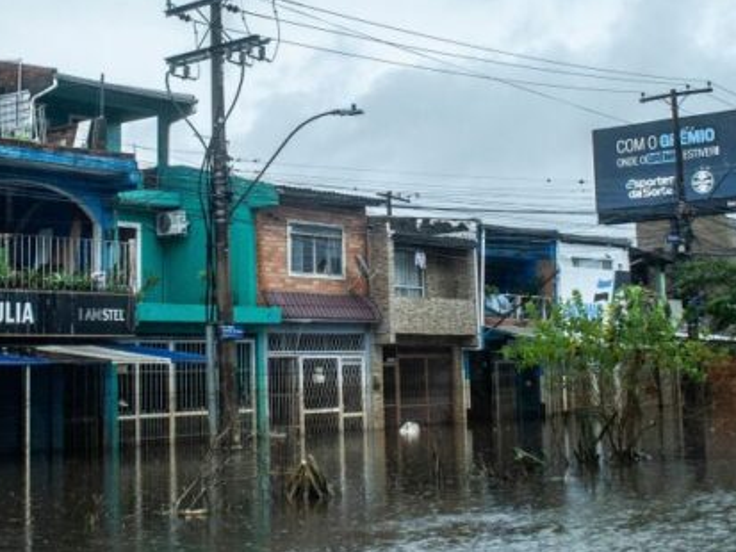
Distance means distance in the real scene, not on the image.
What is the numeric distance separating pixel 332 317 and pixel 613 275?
13699 millimetres

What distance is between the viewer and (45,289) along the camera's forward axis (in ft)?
94.3

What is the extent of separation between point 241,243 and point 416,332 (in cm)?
659

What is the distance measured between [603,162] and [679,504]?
35.4 metres

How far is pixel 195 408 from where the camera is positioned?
33.8m

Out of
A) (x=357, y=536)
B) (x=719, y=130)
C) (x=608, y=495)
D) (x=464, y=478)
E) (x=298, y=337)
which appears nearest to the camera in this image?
(x=357, y=536)

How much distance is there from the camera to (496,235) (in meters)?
42.5

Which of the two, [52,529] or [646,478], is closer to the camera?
[52,529]

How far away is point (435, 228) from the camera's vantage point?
41.8 metres

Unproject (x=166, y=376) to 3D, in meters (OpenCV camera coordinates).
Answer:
(-4.98, 2.49, 33.22)

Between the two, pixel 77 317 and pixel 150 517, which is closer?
pixel 150 517

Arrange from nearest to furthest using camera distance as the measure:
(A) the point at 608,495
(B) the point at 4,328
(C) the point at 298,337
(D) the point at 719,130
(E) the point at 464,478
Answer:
(A) the point at 608,495 < (E) the point at 464,478 < (B) the point at 4,328 < (C) the point at 298,337 < (D) the point at 719,130

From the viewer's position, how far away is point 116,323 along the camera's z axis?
3020cm

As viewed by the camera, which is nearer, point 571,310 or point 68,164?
point 571,310

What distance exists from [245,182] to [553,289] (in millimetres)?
13482

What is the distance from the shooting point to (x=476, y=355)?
42.8 meters

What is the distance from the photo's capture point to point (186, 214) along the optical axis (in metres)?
34.3

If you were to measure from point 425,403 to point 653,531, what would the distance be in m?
27.3

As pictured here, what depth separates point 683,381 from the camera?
159ft

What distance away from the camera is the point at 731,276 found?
101 feet

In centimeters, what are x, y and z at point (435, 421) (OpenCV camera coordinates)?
(212, 451, 4078)

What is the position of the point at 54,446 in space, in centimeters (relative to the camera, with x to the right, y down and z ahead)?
(-715, 388, 3089)

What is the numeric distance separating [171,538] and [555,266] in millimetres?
31448
